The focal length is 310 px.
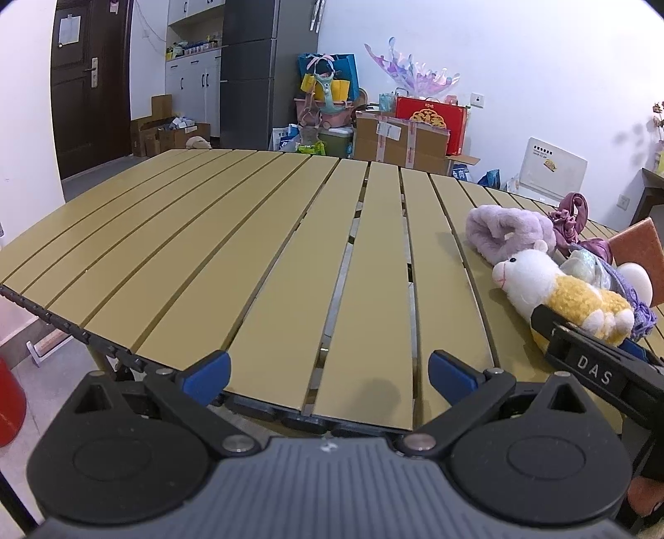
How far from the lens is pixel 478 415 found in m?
0.069

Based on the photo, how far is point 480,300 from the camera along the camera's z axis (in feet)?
0.792

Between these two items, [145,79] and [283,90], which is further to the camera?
[145,79]

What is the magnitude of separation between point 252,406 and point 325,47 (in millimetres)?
2513

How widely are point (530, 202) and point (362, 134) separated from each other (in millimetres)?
1193

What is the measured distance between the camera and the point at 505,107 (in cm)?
151.5

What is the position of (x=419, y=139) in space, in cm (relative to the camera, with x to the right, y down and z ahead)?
(43.3, -67.8, 137.9)

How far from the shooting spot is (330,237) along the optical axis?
0.308 m

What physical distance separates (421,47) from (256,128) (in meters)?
1.280

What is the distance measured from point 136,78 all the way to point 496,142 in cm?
329.2

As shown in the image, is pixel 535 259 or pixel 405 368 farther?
pixel 535 259

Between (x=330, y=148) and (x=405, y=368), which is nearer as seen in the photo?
(x=405, y=368)

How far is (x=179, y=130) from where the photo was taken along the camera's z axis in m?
2.245

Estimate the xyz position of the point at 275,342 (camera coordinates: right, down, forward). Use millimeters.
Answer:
(-35, 40, 188)

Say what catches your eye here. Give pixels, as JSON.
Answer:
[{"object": "red container", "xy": [8, 401]}]

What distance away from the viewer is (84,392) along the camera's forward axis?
6.8cm

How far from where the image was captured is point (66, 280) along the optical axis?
0.684ft

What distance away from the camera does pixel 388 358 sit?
18.4cm
